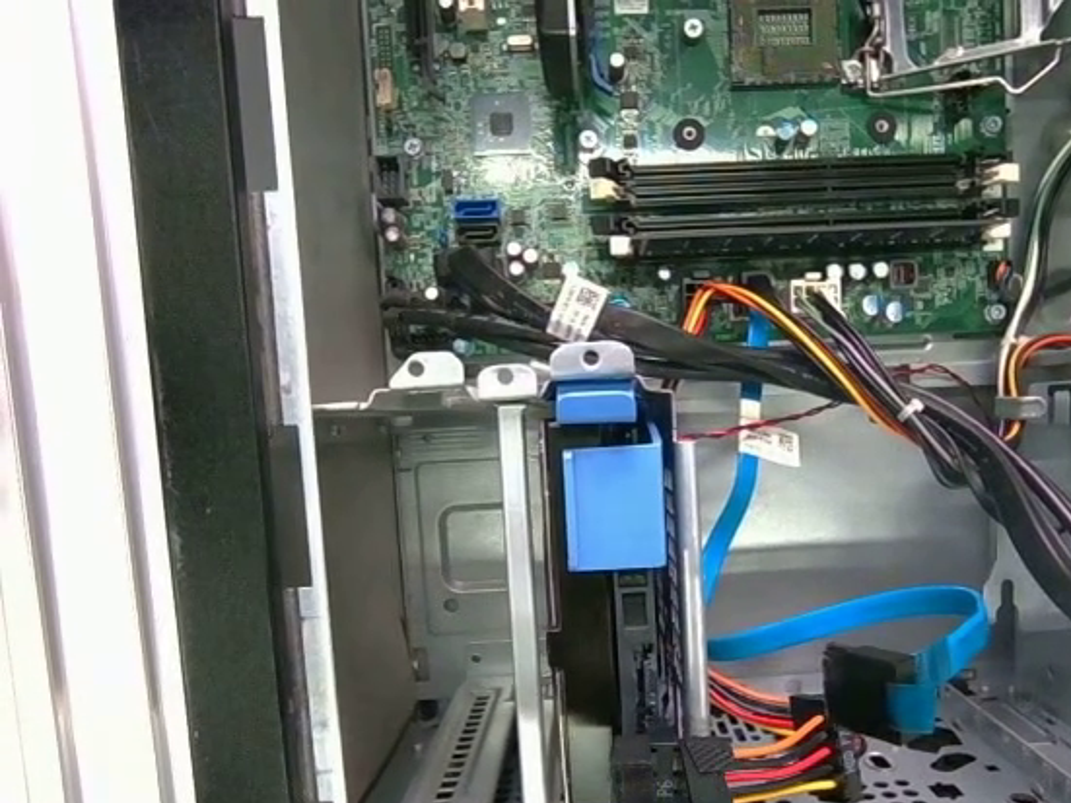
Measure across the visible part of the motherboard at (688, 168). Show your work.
Physical span ≈ 23.3 cm
Endpoints: (374, 168), (998, 168)
Span in the image = 998 - 374 = 624 px
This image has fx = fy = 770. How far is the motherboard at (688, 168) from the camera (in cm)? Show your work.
Depth = focal length × physical span / span in the image = 770 × 23.3 / 624 = 28.8 cm
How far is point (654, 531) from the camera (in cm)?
16.4
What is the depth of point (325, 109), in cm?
23.6
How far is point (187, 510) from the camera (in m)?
0.143
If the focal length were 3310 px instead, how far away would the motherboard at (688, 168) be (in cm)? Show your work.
Depth = focal length × physical span / span in the image = 3310 × 23.3 / 624 = 123.6 cm
